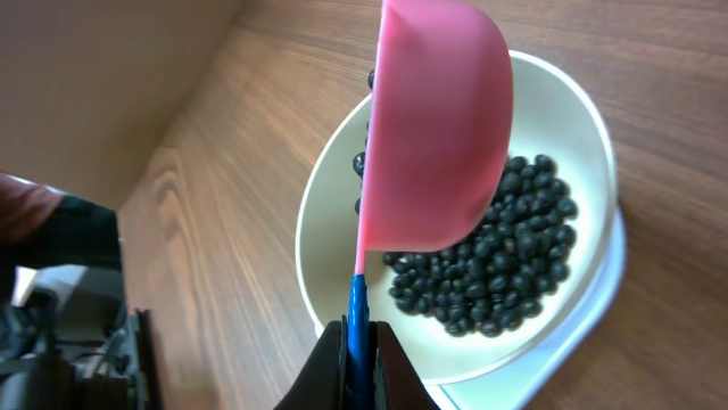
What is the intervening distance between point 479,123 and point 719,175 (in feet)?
0.61

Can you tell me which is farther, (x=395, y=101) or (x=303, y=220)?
(x=303, y=220)

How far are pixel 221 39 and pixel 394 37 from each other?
0.83 m

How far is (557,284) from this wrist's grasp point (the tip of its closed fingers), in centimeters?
13.3

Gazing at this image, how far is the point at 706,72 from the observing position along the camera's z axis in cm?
21.0

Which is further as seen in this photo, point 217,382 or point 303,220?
point 217,382

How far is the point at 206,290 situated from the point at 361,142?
345 millimetres

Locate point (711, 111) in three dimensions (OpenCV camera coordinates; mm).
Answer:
(194, -51, 202)

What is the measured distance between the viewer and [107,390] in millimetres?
448

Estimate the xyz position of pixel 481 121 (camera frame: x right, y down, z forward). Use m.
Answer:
(0.030, -0.020, 0.091)

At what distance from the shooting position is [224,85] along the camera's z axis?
2.261 feet

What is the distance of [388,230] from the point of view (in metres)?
0.10

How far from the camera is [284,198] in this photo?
1.426ft

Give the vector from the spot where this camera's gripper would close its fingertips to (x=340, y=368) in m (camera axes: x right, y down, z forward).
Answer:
(-0.003, -0.004, -0.026)

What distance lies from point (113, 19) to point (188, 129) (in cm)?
23.5

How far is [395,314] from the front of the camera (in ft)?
0.73

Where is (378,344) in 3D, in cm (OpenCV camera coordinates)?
(0.4, 2.9, 7.7)

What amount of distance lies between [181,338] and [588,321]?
473 millimetres

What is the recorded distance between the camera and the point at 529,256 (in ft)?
0.62

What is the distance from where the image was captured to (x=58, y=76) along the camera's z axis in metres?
0.69

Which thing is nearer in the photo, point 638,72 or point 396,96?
point 396,96

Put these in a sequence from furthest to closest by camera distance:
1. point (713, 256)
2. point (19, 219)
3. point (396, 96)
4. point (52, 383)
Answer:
1. point (19, 219)
2. point (52, 383)
3. point (713, 256)
4. point (396, 96)

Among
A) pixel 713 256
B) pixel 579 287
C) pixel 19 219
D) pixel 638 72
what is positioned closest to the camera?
pixel 579 287

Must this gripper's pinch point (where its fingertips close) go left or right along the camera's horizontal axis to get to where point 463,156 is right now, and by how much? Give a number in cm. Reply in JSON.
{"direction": "right", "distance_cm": 2.6}

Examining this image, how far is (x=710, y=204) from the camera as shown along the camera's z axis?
0.19 metres

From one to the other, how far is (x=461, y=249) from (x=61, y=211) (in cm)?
129.3

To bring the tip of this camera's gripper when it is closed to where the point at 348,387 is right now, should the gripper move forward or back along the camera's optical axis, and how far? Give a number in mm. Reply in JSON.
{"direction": "back", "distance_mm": 21}
